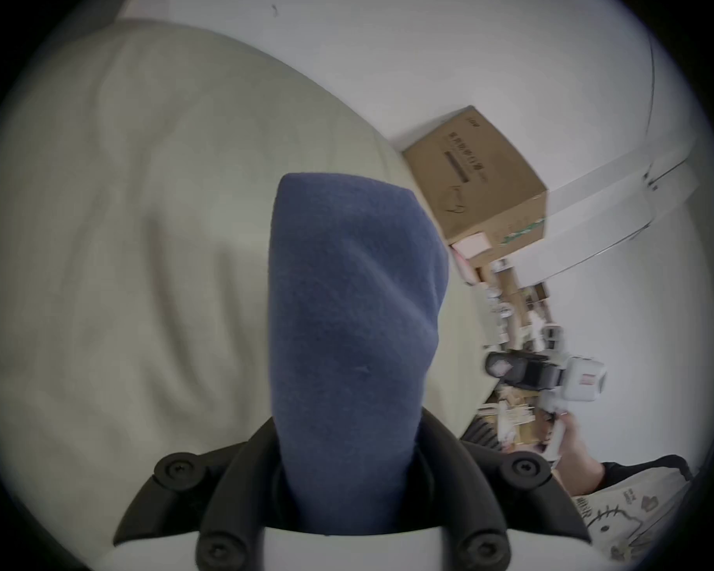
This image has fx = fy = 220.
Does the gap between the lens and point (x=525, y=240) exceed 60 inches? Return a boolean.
false

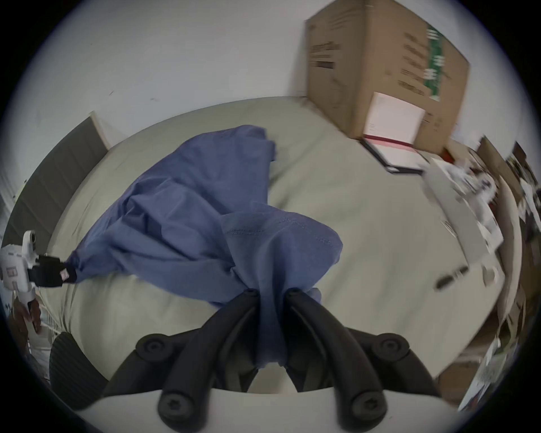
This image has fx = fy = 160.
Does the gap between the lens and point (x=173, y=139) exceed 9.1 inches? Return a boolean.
true

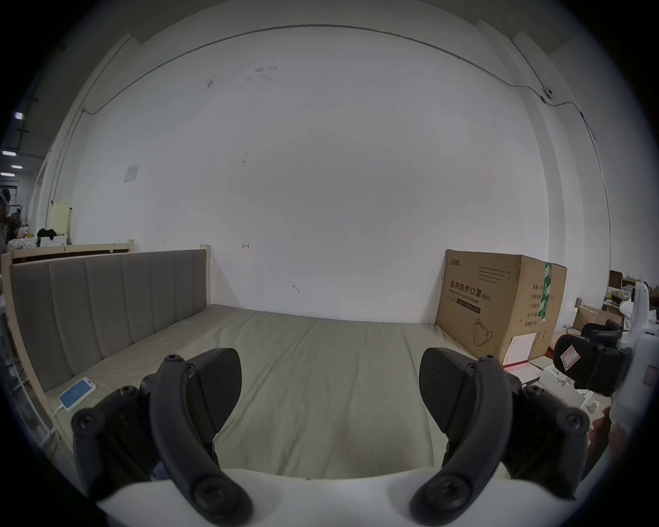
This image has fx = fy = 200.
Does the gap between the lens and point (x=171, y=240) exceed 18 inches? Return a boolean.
true

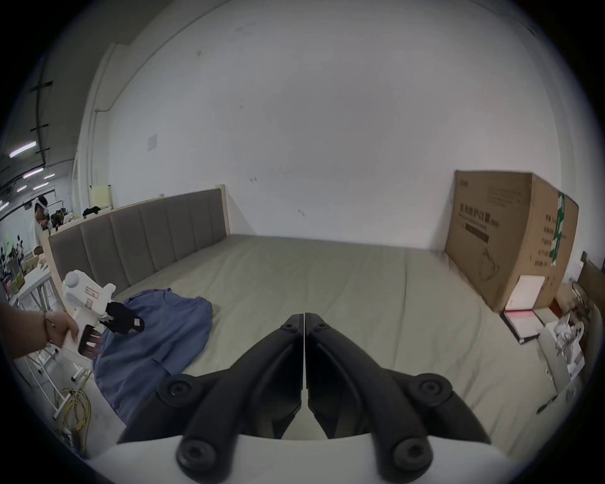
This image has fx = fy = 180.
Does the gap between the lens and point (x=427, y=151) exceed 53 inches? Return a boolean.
false

